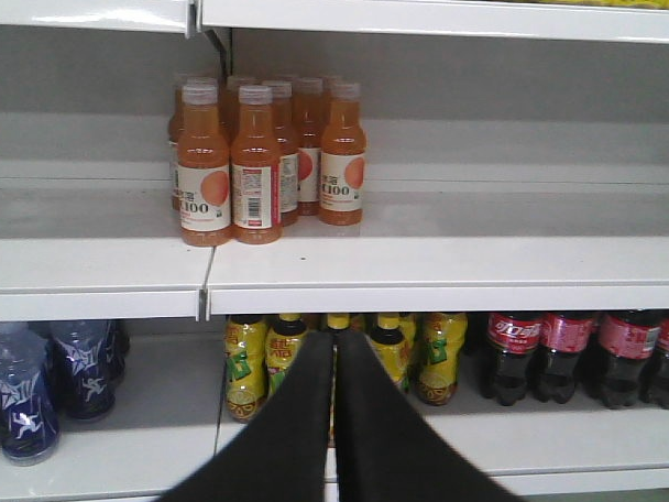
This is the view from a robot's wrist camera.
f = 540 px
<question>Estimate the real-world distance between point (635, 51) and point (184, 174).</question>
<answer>~73.7 centimetres</answer>
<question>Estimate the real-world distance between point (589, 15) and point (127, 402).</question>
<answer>~81.0 centimetres</answer>
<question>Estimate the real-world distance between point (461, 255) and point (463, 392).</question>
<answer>~31.6 centimetres</answer>
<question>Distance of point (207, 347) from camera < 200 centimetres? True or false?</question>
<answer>true</answer>
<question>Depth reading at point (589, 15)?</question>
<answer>~51.2 centimetres</answer>
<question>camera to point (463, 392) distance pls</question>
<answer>~92.1 centimetres</answer>
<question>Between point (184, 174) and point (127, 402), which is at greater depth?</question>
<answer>point (127, 402)</answer>
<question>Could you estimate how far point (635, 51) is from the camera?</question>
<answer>~87.6 centimetres</answer>
